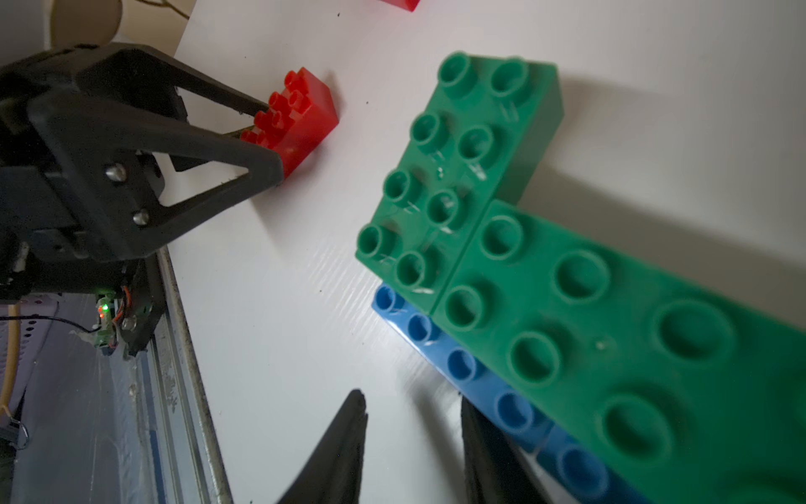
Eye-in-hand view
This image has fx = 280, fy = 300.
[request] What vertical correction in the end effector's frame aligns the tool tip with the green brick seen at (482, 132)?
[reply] 8.0 cm up.
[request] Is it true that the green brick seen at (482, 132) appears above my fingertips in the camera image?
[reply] Yes.
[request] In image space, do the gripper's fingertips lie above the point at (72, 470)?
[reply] Yes.
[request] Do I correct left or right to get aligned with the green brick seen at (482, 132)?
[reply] Right.
